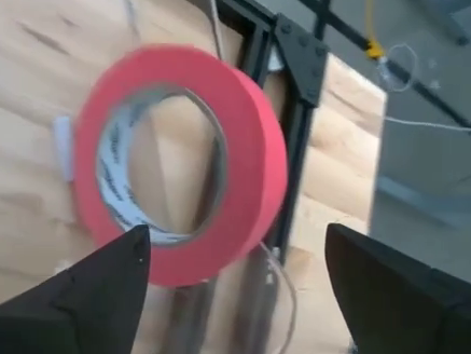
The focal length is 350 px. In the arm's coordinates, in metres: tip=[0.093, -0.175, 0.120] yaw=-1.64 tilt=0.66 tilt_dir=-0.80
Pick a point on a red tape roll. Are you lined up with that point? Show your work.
Red tape roll: pixel (162, 70)
Going straight down, the gripper lands at: (171, 232)
Error right in the picture ≈ -0.006 m
Error up in the picture ≈ 0.077 m
Picture right, in the arm's axes = (cos(yaw), sin(yaw)) = (cos(-1.64), sin(-1.64)) = (-0.069, -0.998)
Picture up, in the arm's axes = (-sin(yaw), cos(yaw)) = (0.998, -0.069)
Move = error right * picture right + error up * picture up = -0.006 * (-0.069, -0.998) + 0.077 * (0.998, -0.069) = (0.077, 0.001) m
Goal = tip + move = (0.093, -0.175) + (0.077, 0.001) = (0.170, -0.174) m
Distance to move = sqrt(0.077^2 + 0.001^2) = 0.077 m
Lined up (within 0.02 m)? 0.077 >= 0.02, so no
